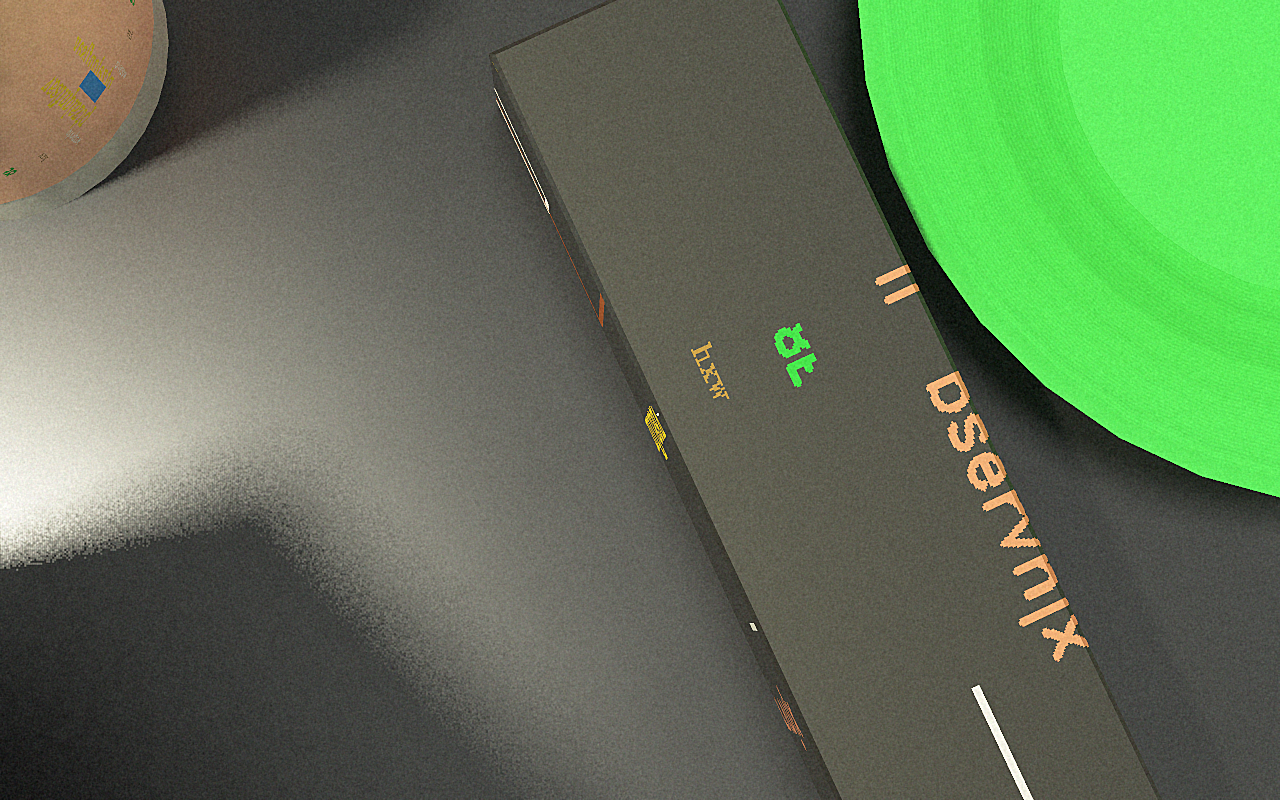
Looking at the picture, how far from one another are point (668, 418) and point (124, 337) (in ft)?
0.33

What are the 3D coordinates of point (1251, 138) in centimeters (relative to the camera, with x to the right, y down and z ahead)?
(10.6, -4.5, 42.1)

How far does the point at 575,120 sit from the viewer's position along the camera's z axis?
0.38 meters

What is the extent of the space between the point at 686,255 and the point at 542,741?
89mm

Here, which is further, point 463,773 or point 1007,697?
point 463,773

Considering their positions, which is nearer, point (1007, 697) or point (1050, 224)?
point (1007, 697)

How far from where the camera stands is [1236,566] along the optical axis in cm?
41.8

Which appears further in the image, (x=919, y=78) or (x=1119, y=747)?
(x=919, y=78)

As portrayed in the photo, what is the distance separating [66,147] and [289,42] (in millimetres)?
50

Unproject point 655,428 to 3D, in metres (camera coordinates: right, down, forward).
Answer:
(0.003, 0.005, 0.399)

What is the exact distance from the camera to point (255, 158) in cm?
42.0

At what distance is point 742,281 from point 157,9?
114 mm

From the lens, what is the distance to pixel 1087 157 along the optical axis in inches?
16.49

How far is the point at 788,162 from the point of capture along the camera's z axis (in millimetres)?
384

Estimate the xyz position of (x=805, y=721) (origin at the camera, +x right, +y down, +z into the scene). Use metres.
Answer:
(0.026, 0.050, 0.376)

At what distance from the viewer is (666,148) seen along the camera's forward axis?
0.38m

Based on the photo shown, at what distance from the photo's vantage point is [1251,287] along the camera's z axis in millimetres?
418

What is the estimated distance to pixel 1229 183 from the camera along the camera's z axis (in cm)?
42.0

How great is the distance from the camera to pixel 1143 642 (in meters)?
0.42

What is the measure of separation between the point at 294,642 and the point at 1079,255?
14.9cm

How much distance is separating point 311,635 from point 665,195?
0.10 metres
